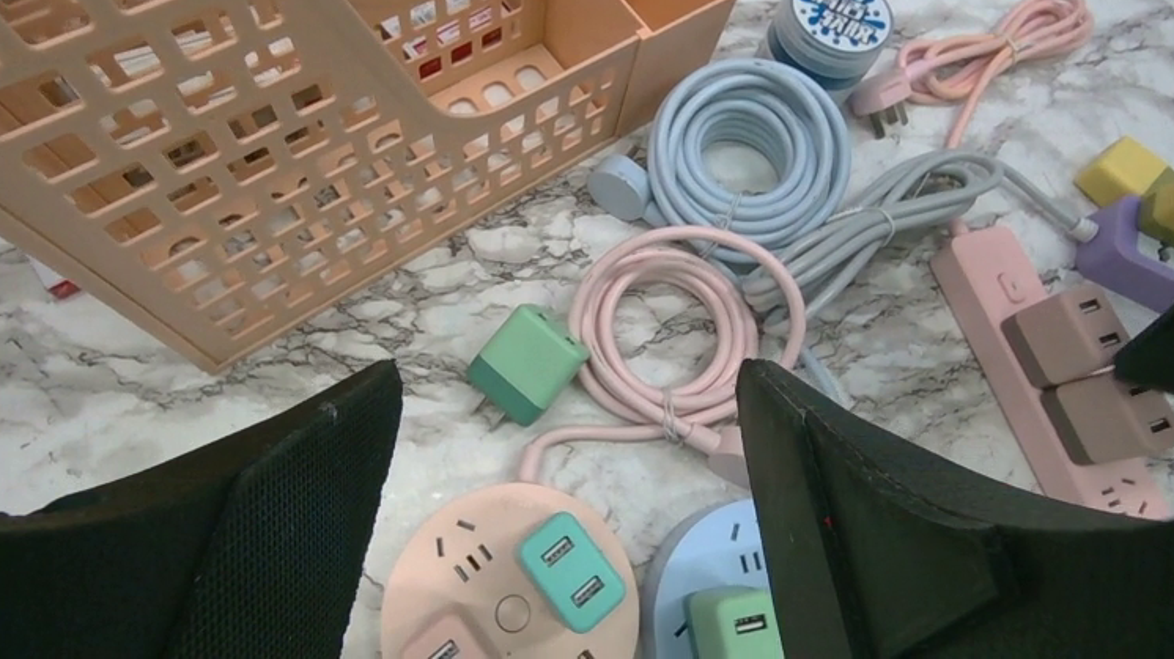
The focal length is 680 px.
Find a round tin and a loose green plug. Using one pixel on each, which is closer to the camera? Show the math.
Round tin: pixel (842, 14), depth ~ 38.2 cm
Loose green plug: pixel (527, 364), depth ~ 31.8 cm
Comparison: 31.8 < 38.2
Closer: loose green plug
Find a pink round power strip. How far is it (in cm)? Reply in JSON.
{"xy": [463, 573], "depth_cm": 28.6}
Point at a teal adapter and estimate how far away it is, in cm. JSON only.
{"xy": [573, 571], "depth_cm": 25.0}
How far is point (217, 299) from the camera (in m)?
0.282
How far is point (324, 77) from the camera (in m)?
0.223
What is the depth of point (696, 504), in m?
0.339
